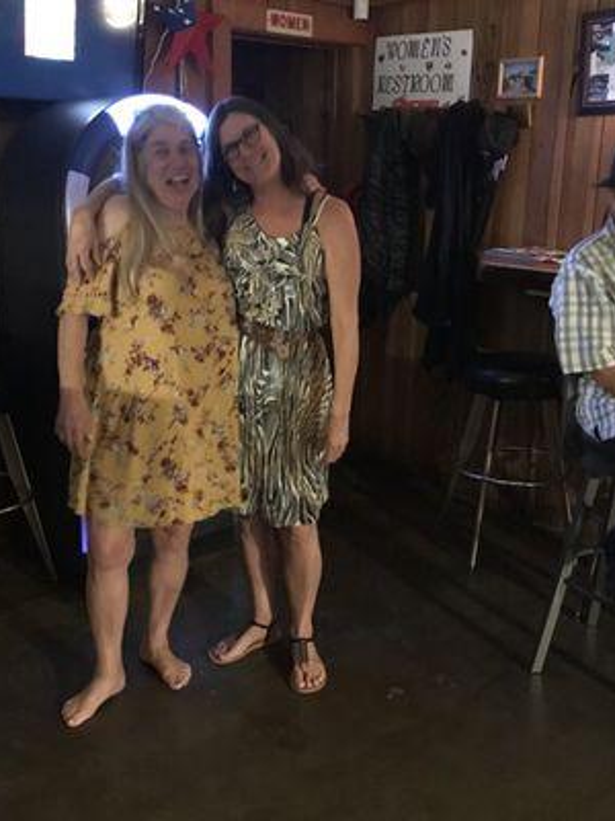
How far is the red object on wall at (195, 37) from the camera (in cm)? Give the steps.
Edge pixels: (210, 11), (195, 66)
Physical size ≈ 18.6 cm
Size in pixels = √((210 - 195)² + (66 - 11)²) = 57 px
Focal length ≈ 920 px
Distance from the camera = focal length · physical size / size in pixels = 920 · 18.6 / 57 = 300.2 cm
